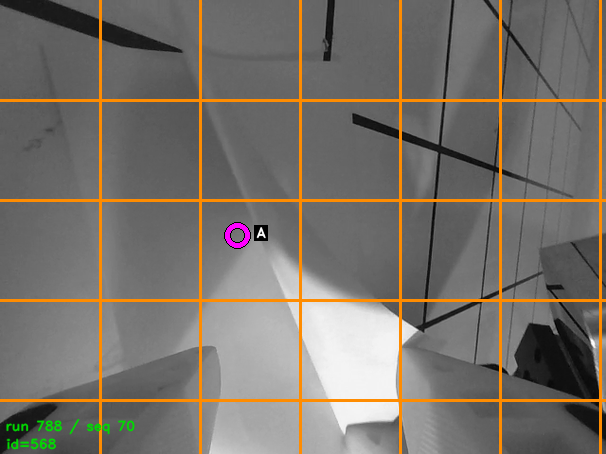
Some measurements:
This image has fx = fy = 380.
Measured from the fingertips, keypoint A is 0.042 m away.
